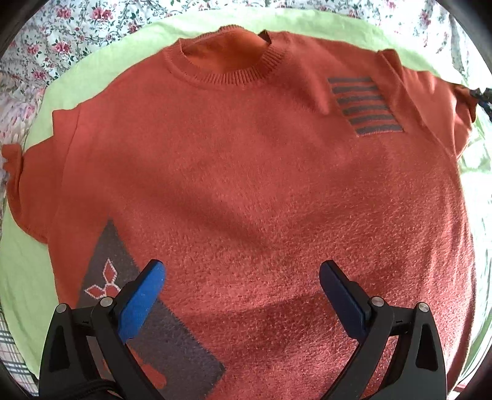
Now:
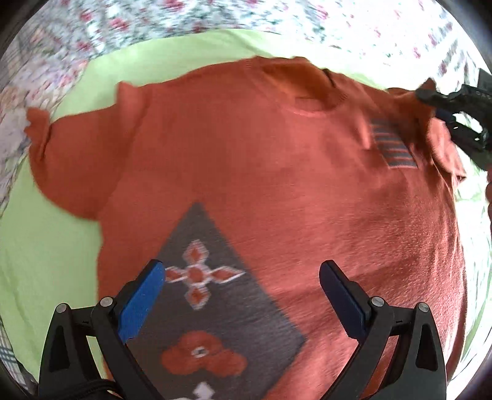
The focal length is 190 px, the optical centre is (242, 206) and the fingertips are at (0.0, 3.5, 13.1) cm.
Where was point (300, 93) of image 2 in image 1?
[229, 66]
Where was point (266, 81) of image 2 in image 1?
[188, 64]
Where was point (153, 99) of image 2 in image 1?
[81, 117]
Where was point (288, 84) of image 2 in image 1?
[215, 60]
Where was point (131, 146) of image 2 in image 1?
[63, 172]
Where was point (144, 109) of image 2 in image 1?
[75, 130]
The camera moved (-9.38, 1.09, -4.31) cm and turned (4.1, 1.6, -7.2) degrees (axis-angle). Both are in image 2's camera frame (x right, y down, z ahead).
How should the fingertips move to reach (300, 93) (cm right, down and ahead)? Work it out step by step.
Match in image 1: (229, 66)
Lens distortion: too large to triangulate
Depth by eye ≈ 25.3 cm
Right of the camera ≈ 9.1 cm
Down from the camera ≈ -17.9 cm
Offset = (right, down, depth) − fingertips = (9.1, -17.9, 25.3) − (0.0, 3.5, 13.1) = (9.1, -21.4, 12.2) cm
Between the fingers? no
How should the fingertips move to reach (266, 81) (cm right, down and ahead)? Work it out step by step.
Match in image 1: (188, 64)
Lens distortion: too large to triangulate
Depth by eye ≈ 25.1 cm
Right of the camera ≈ 3.8 cm
Down from the camera ≈ -19.6 cm
Offset = (right, down, depth) − fingertips = (3.8, -19.6, 25.1) − (0.0, 3.5, 13.1) = (3.8, -23.1, 12.0) cm
Between the fingers? no
